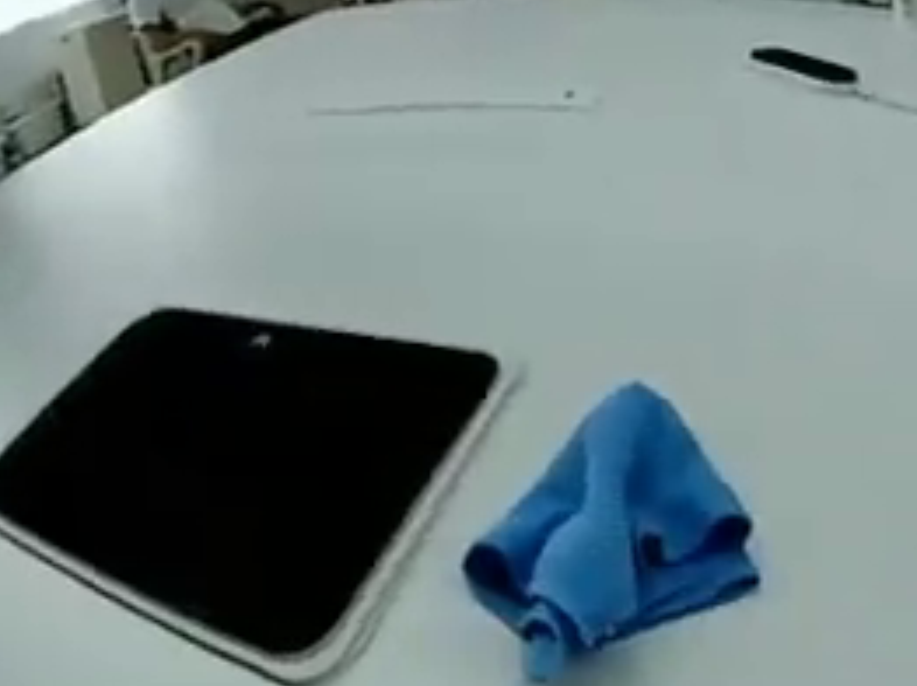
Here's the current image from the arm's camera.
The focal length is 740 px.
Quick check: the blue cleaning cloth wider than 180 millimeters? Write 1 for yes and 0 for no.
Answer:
0
